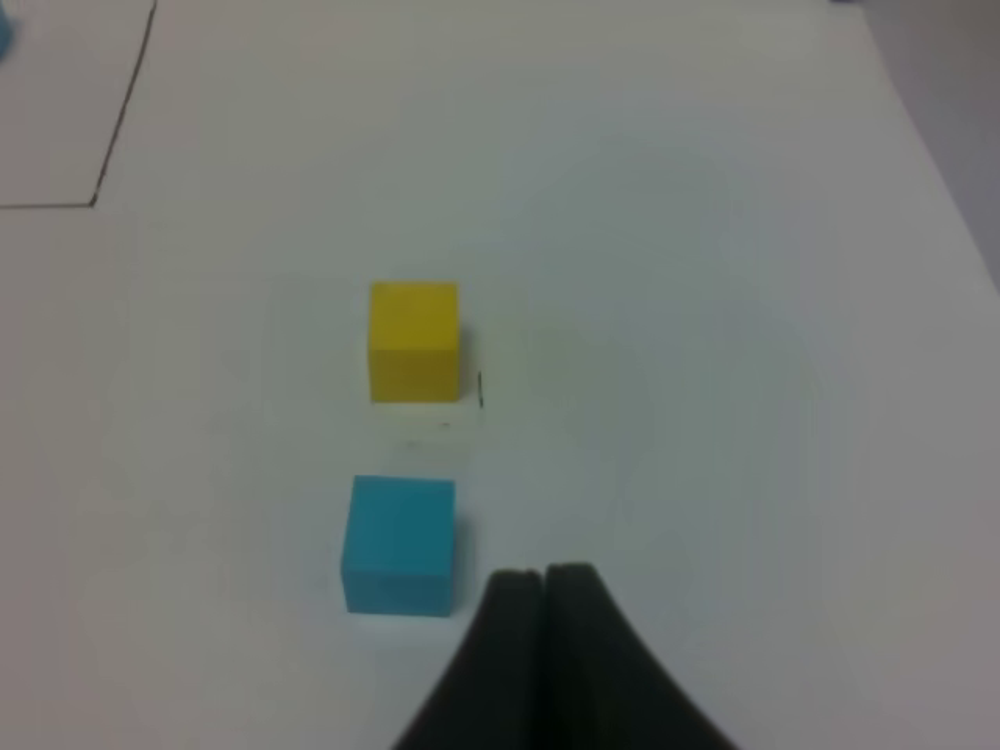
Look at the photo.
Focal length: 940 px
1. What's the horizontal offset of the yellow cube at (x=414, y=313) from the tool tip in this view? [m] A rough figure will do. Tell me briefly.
Best guess: 0.04 metres left.
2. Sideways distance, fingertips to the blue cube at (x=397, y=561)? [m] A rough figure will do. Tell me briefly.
Approximately 0.04 metres left.
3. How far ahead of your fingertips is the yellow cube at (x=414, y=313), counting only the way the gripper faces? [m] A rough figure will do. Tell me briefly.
0.30 metres from the fingertips.
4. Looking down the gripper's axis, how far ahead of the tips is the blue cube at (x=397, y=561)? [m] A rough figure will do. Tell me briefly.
The blue cube at (x=397, y=561): 0.20 metres.
